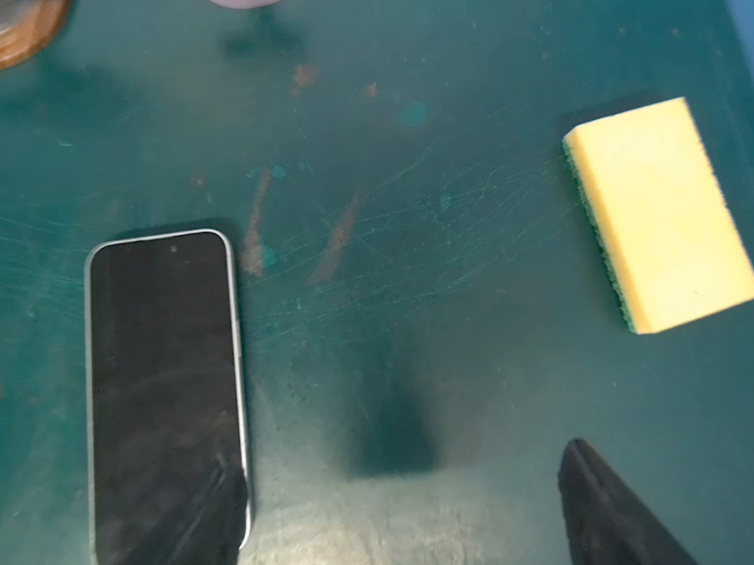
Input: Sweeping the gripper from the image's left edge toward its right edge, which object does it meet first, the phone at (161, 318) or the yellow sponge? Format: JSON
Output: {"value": "the phone"}
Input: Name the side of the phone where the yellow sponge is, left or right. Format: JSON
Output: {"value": "right"}
